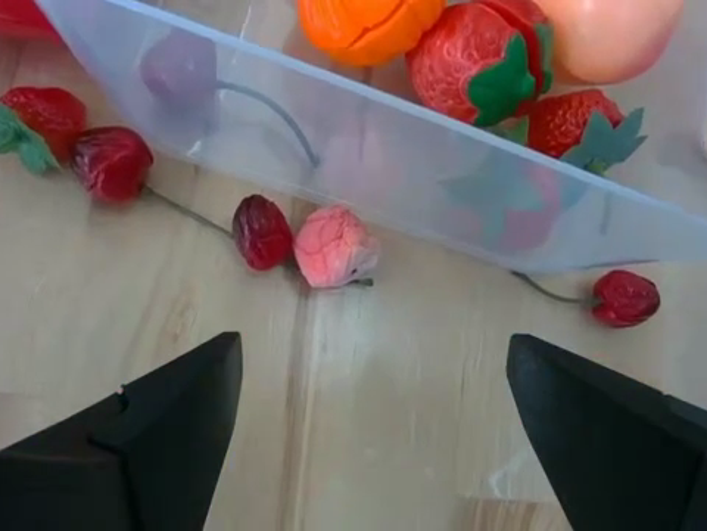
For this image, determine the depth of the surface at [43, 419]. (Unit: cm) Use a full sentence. The camera sees the surface at [43, 419] at a depth of 13.5 centimeters.
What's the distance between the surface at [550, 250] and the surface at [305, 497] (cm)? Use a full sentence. The direct distance between the surface at [550, 250] and the surface at [305, 497] works out to 10.9 centimeters.
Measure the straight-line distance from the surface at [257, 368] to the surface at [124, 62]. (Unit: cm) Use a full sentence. The vector from the surface at [257, 368] to the surface at [124, 62] has a length of 9.5 centimeters.
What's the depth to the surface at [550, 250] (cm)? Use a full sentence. In this image, the depth of the surface at [550, 250] is roughly 15.1 centimeters.
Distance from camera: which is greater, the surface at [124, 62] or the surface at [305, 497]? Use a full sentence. Of the pair the surface at [124, 62] and the surface at [305, 497], the one farther out is the surface at [305, 497].
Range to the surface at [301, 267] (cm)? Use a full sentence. The surface at [301, 267] is at a depth of 15.7 centimeters.
